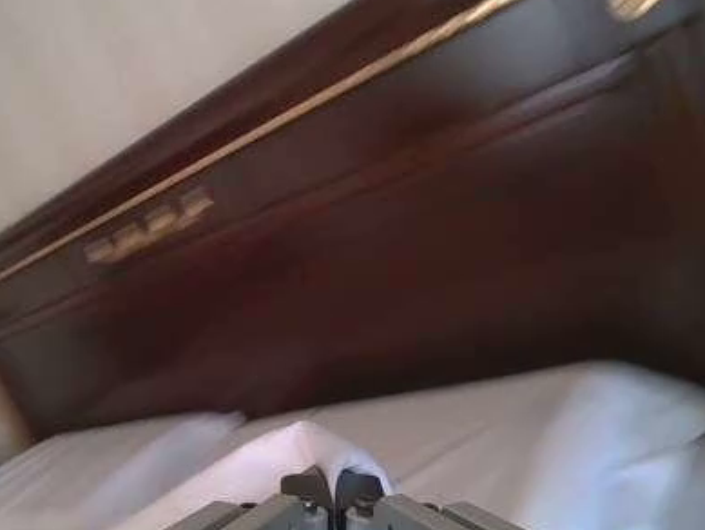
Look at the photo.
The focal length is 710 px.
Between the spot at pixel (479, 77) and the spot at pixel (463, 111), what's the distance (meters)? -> They're about 0.045 m apart.
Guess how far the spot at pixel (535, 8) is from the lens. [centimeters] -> Roughly 82.0 cm from the viewpoint.
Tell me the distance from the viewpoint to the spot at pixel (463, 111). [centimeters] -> The camera is 90.3 cm from the spot at pixel (463, 111).
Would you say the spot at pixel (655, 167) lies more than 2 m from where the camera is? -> no
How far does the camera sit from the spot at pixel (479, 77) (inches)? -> It's 34.6 in away.
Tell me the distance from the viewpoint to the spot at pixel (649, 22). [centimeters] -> It's 76.6 cm away.
